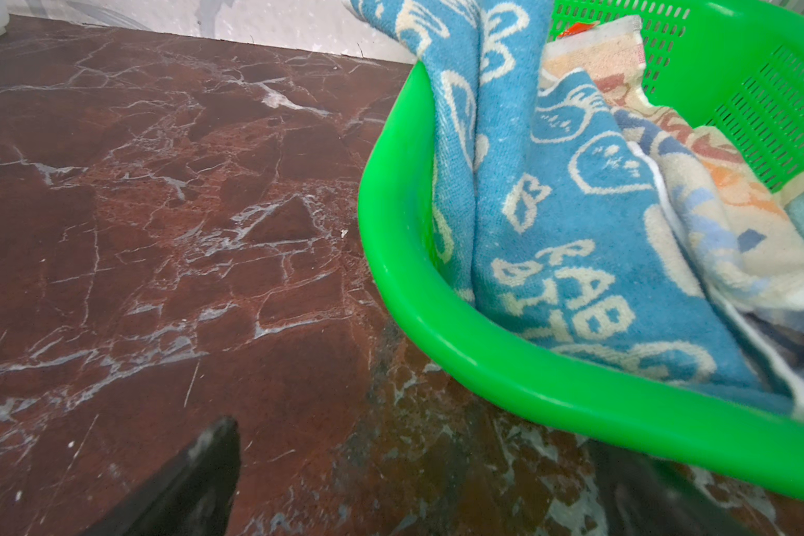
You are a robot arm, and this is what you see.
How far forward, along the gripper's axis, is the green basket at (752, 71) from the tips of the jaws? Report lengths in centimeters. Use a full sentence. Only counting the approach direction, the green basket at (752, 71) is forward of the fingertip plane by 24.5 centimeters.
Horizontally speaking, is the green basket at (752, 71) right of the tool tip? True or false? True.
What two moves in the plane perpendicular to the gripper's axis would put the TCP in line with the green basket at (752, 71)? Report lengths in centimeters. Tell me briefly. You'd move 28.2 centimeters right and 6.8 centimeters up.
